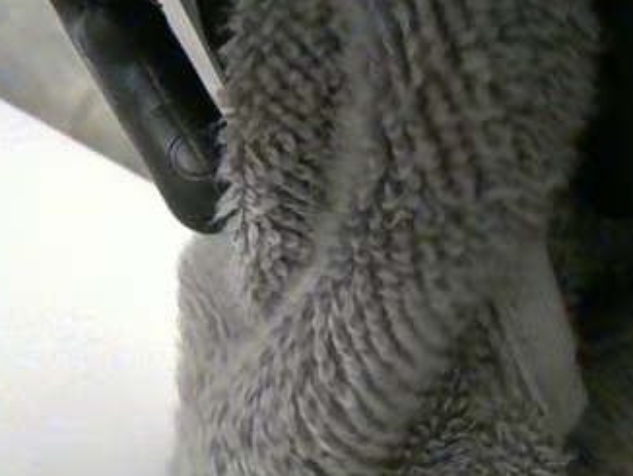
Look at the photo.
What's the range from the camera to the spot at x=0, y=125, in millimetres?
448
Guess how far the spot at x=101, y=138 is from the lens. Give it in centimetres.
51.2
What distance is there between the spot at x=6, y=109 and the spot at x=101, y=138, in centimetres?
6.1
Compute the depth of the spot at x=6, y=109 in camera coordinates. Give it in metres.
0.470
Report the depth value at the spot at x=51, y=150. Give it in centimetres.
46.1
